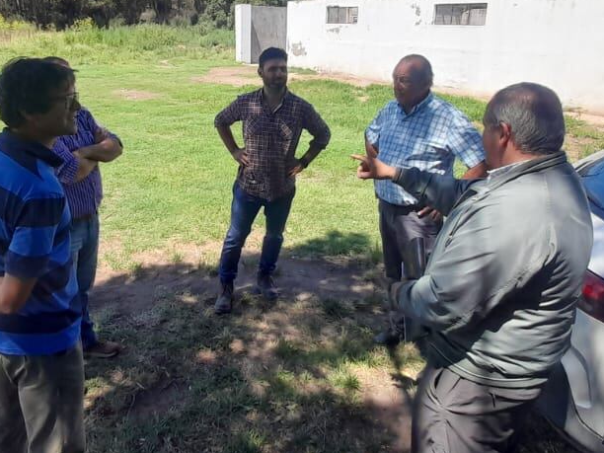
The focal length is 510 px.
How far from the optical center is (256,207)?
349cm

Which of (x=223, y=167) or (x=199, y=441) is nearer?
(x=199, y=441)

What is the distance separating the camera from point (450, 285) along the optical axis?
158 cm

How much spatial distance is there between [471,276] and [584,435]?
1.03 metres

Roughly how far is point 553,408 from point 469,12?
13804 millimetres

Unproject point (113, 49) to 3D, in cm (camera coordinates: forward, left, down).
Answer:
(2237, 888, -833)

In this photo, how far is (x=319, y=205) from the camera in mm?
5800

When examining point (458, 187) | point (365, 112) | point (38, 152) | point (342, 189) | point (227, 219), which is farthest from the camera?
point (365, 112)

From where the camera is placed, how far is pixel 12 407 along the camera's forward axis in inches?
72.8

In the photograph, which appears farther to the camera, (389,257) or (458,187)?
(389,257)

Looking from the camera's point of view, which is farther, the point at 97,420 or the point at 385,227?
the point at 385,227

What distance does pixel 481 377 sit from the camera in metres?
1.70

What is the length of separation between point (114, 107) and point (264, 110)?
867 cm

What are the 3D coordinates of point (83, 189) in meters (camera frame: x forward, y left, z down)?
(2.67, 1.18, -0.20)

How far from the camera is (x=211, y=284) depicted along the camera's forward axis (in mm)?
4080

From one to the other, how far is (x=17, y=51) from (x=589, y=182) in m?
23.8

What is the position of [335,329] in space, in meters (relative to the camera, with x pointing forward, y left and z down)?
(3.63, -0.19, 0.64)

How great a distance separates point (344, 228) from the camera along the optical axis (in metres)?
5.26

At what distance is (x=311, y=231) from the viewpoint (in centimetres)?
515

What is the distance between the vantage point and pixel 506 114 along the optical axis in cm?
161

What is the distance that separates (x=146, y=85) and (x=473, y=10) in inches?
363

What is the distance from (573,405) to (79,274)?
233cm

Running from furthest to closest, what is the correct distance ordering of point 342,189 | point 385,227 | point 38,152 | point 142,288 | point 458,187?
point 342,189 → point 142,288 → point 385,227 → point 458,187 → point 38,152
